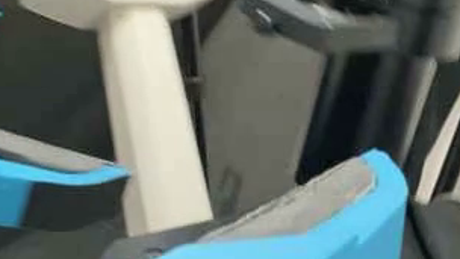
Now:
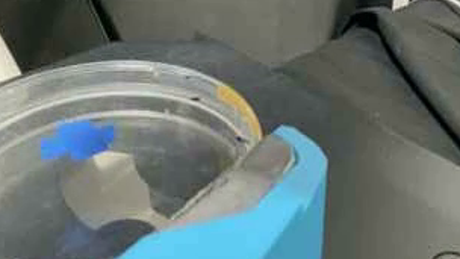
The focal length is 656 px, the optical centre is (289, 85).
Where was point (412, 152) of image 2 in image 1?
out of view
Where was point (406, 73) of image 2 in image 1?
out of view
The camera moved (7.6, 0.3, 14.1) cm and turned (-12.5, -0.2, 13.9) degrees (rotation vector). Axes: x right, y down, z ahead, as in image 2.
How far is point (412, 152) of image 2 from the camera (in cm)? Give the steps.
Match in image 1: out of view, so can't triangulate
Estimated depth ≈ 22.3 cm
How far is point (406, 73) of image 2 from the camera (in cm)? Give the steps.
Match in image 1: out of view, so can't triangulate
Estimated depth ≈ 65.0 cm
